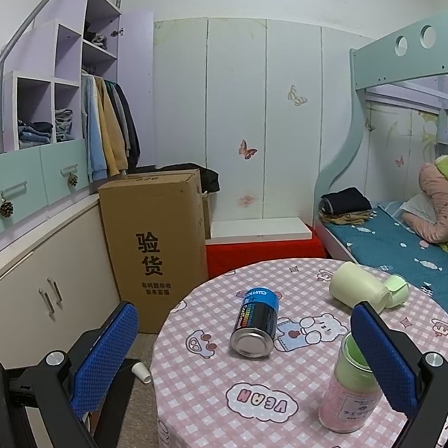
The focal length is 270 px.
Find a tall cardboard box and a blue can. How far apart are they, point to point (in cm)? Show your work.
Tall cardboard box: at (152, 216), depth ~ 112.9 cm
Blue can: at (253, 335), depth ~ 36.1 cm
Offset across the image ~ 46.0 cm
Depth offset = 112.9 - 36.1 = 76.8 cm
Straight-line distance = sqrt(offset across the image**2 + depth offset**2) = sqrt(46.0**2 + 76.8**2) = 89.5 cm
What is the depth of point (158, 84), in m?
1.558
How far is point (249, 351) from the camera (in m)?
0.374
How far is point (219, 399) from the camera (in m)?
0.310
